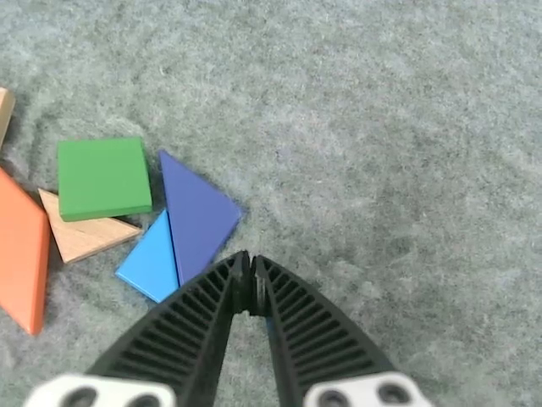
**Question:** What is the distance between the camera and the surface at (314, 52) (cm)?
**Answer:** 21.3 cm

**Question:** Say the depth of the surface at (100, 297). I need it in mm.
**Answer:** 162 mm

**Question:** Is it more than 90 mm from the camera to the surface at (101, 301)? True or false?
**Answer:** True

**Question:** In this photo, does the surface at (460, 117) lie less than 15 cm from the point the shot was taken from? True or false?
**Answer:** False

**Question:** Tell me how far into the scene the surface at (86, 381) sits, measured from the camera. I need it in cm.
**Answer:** 7.3 cm

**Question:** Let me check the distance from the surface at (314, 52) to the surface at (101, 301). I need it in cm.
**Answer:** 16.5 cm

